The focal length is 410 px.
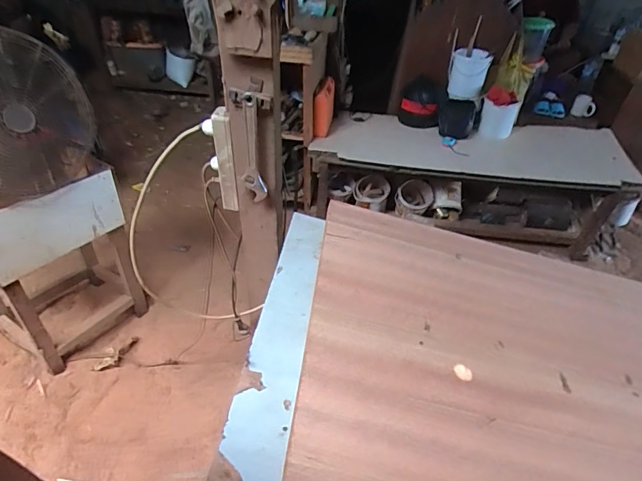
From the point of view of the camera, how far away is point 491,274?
2.512 ft

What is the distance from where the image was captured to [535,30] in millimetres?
1817

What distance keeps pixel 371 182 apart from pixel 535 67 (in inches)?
36.58

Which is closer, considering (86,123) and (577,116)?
(86,123)

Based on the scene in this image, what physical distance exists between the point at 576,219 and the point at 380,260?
69.53 inches

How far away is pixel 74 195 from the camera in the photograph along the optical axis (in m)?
1.332

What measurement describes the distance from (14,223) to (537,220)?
221.1 centimetres

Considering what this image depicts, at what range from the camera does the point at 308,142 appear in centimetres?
206.5

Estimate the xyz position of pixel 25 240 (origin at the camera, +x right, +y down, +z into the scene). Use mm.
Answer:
(-886, 1, 1243)

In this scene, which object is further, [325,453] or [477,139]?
[477,139]

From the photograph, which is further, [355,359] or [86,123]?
[86,123]

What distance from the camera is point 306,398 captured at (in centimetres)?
48.6

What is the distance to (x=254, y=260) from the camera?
110.1 centimetres

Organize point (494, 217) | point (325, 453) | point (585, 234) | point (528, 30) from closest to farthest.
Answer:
point (325, 453), point (528, 30), point (585, 234), point (494, 217)

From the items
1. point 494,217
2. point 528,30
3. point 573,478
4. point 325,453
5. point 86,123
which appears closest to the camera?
point 325,453

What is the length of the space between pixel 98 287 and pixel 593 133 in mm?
2431

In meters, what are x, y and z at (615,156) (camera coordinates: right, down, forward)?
(1.322, -0.377, 1.858)

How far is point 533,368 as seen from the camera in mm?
615

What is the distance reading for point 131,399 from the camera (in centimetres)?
149.5

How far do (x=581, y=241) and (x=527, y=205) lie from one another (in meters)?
0.333

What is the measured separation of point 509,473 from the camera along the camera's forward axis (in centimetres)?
47.5

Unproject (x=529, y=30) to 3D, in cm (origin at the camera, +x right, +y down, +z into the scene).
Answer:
(91.0, -91.6, 180.6)

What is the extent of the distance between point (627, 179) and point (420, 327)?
1.685 metres
